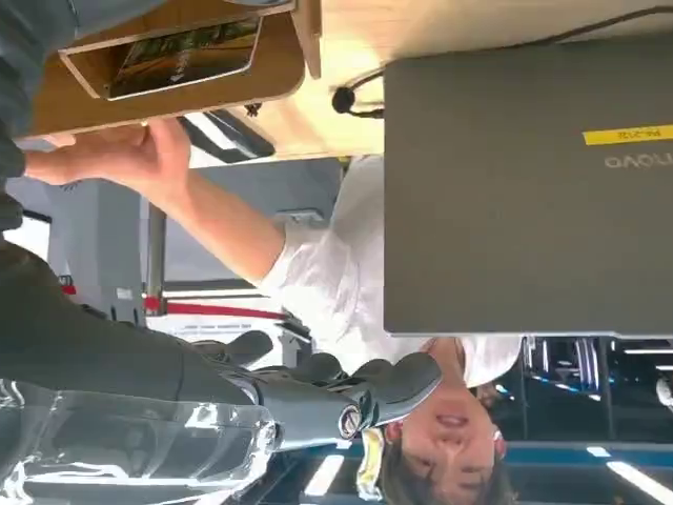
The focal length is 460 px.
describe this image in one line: An upside-down view from a robot's wrist shows a dark robotic hand near a table, with a person in a white top behind an open laptop.
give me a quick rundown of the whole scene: The view is upside down, with a light wood tabletop along the top and a grey Lenovo laptop on the right. A person in a white shirt is behind the table with an arm reaching out toward a wooden holder or tray. A dark grey robotic hand with clear plastic on it comes in from the left, and there are bright ceiling lights in the background.
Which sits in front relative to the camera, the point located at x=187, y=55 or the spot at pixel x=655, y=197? point located at x=187, y=55
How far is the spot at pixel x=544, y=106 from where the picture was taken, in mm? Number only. 365
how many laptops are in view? There is one laptop.
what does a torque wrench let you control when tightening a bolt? The tightening torque applied
